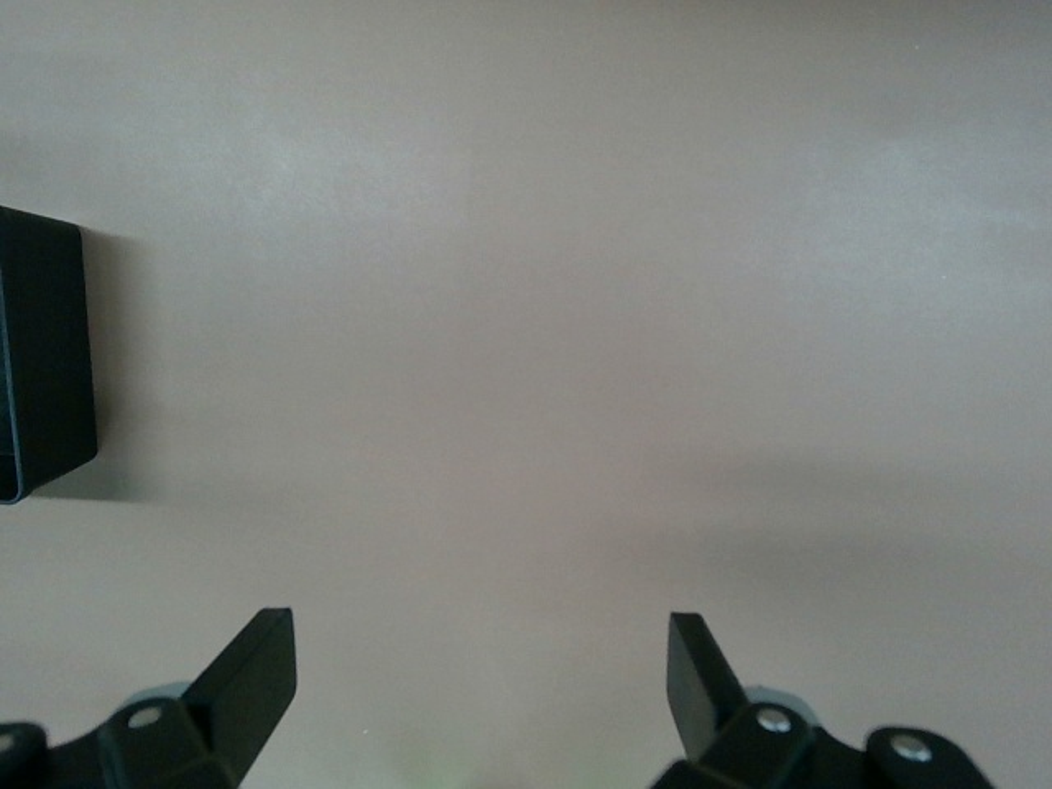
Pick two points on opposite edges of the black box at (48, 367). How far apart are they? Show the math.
Physical size ≈ 21.8 cm
Edge pixels: (48, 219), (48, 480)
Size in pixels = 480 - 219 = 261 px
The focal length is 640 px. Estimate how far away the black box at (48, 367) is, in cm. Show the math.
Depth = focal length * physical size / size in pixels = 640 * 21.8 / 261 = 53.5 cm
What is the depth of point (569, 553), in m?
0.609
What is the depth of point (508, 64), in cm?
53.3
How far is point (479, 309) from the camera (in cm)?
57.1
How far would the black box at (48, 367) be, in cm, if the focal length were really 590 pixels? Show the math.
Depth = focal length * physical size / size in pixels = 590 * 21.8 / 261 = 49.3 cm
